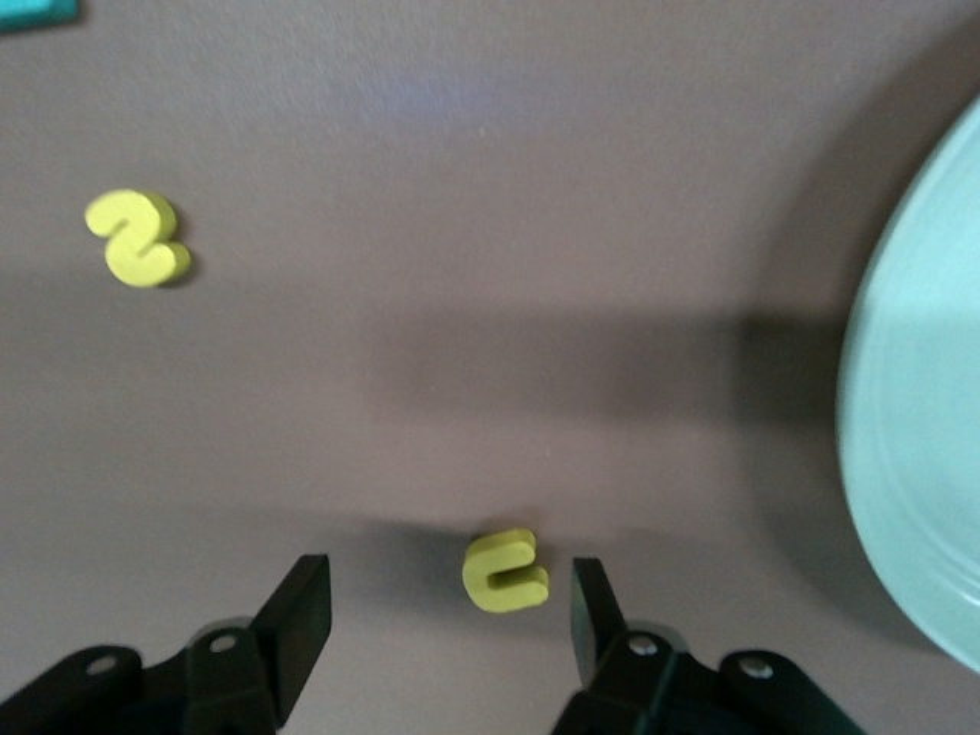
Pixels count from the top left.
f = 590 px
Prompt: camera to the blue plate at x=910, y=371 distance pls
Response: 15.4 cm.

Prompt: How much lateral travel brings the tool tip in line with the blue plate at x=910, y=371?
Response: Right by 12.0 cm.

Prompt: Tell me whether the blue plate at x=910, y=371 is above or below the gripper axis in the wrist view, and how far.
Response: Up by 6.0 cm.

